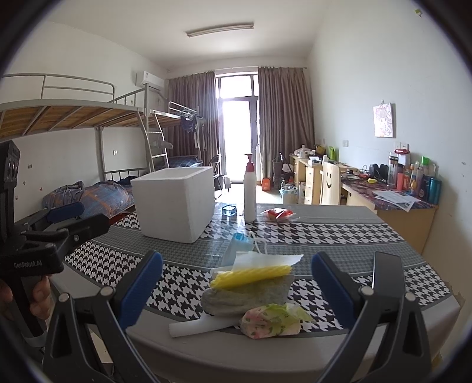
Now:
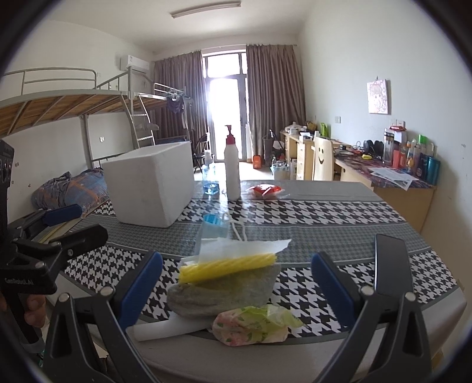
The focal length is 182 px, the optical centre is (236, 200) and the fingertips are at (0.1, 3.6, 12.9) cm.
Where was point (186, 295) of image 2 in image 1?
[219, 297]
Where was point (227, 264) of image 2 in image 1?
[254, 271]
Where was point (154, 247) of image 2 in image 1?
[181, 259]
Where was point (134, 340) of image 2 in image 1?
[169, 336]
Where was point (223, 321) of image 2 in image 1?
[250, 316]
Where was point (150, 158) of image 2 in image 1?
[182, 181]
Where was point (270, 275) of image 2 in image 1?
[286, 282]
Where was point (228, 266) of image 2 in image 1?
[255, 273]
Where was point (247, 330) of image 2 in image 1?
[269, 324]
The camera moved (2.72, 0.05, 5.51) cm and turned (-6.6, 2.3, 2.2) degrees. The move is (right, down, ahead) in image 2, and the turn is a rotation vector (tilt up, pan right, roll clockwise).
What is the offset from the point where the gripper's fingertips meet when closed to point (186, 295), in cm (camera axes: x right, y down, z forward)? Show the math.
In image 1: (219, 297)
Lens distortion: too large to triangulate
Depth ≈ 17.4 cm
Right of the camera ≈ -5.4 cm
Down from the camera ≈ 10.5 cm
From the fingertips = (right, down, depth) − fingertips = (-5.4, 10.5, 17.4) − (0.1, 3.6, 12.9) = (-5.5, 6.9, 4.5) cm
Would the fingertips close on that exact spot? no
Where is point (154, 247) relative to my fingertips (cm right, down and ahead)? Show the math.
In image 1: (181, 259)
Lens distortion: too large to triangulate
Depth ≈ 30.7 cm
Right of the camera ≈ -15.4 cm
Down from the camera ≈ 8.7 cm
From the fingertips = (right, down, depth) − fingertips = (-15.4, 8.7, 30.7) − (0.1, 3.6, 12.9) = (-15.5, 5.1, 17.8) cm
Would the fingertips close on that exact spot? no
